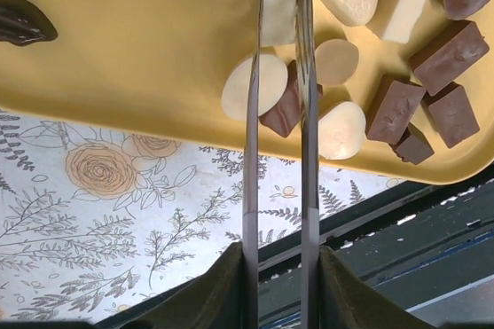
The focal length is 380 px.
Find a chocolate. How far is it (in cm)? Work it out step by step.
Position in the image: (458, 47)
Endpoints: (435, 38), (463, 72)
Size in the image = sqrt((463 - 435)^2 + (72 - 38)^2) = 44 px
Real size ≈ 2.3 cm
Distance = focal length * real size / size in the image = 380 * 2.3 / 44 = 19.9 cm
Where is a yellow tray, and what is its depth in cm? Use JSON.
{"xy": [131, 70], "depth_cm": 19.0}
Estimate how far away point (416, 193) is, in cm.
28.3
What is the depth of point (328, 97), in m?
0.209
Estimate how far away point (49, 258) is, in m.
0.265
